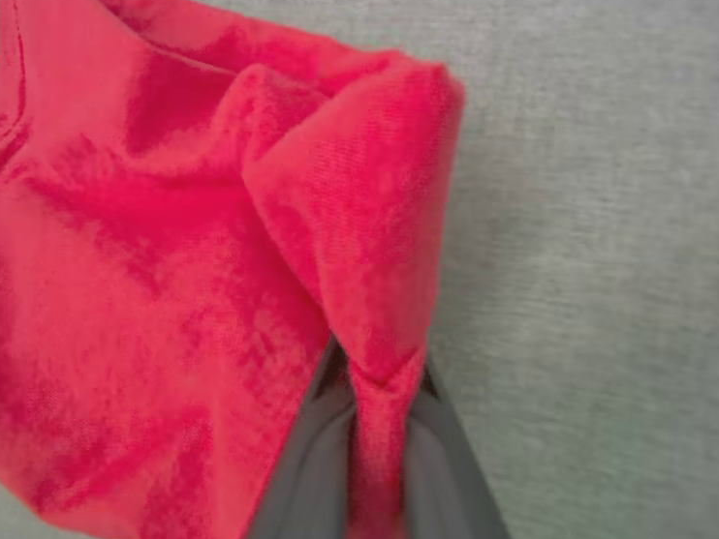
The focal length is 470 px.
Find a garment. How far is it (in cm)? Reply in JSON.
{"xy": [103, 270], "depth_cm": 17.2}
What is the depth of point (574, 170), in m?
0.129
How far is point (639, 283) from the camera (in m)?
0.123
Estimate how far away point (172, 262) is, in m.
0.164
